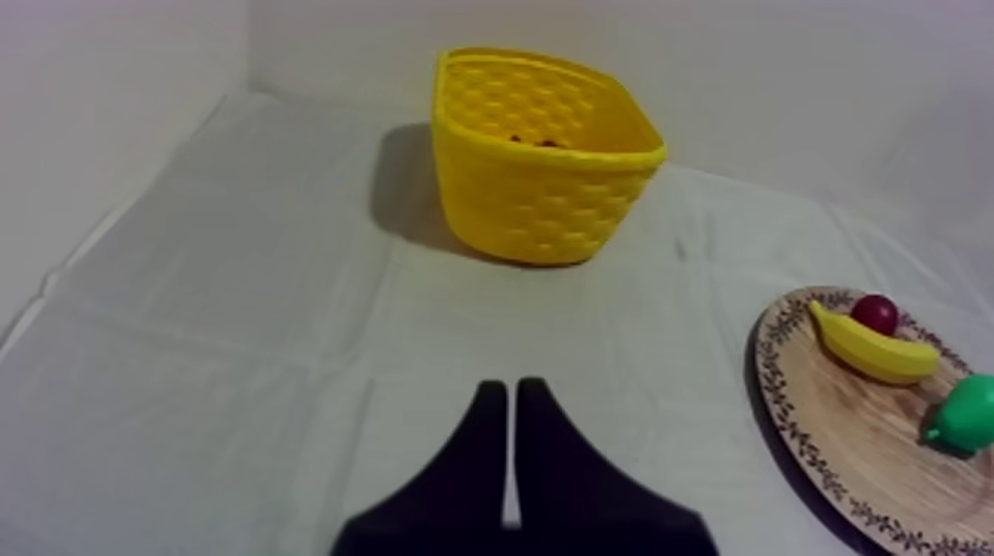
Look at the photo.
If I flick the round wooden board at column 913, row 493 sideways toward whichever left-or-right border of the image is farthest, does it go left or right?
Left.
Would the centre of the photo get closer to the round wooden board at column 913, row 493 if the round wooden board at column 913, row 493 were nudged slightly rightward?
No.
